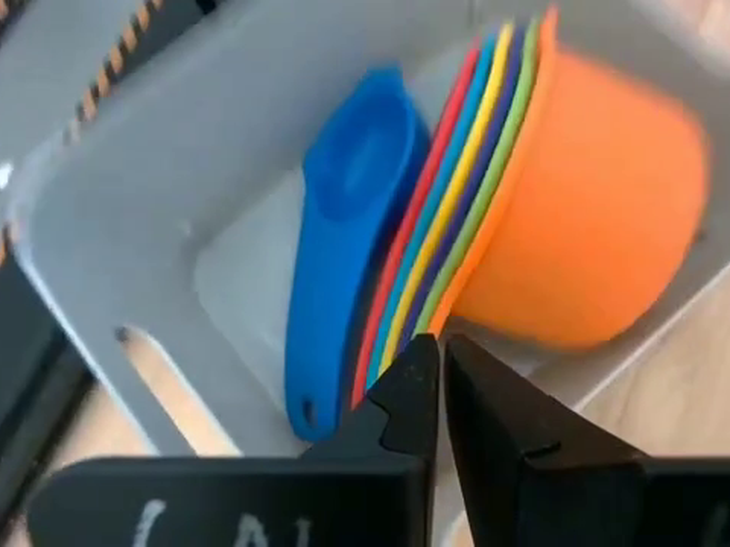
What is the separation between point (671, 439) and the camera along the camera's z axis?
0.553 ft

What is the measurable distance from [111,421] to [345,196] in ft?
0.397

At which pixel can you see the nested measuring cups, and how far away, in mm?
(514, 198), 119 mm

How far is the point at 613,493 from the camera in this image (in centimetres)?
3.8

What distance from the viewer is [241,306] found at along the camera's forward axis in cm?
18.9

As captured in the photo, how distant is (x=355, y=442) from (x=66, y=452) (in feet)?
0.566

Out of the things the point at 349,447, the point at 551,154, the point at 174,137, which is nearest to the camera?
the point at 349,447

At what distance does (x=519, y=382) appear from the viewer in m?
0.078

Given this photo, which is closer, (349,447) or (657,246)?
(349,447)

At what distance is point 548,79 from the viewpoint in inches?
4.62

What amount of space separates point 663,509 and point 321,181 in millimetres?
163

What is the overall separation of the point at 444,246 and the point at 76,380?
15.0cm

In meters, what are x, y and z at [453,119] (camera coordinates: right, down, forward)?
(0.023, -0.040, 0.128)

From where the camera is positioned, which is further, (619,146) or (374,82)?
(374,82)

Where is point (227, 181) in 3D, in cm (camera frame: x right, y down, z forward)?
(-5.0, -3.3, 18.2)

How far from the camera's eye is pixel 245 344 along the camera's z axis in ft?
0.611

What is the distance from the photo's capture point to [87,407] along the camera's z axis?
0.622 ft

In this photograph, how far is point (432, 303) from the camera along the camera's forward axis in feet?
0.415
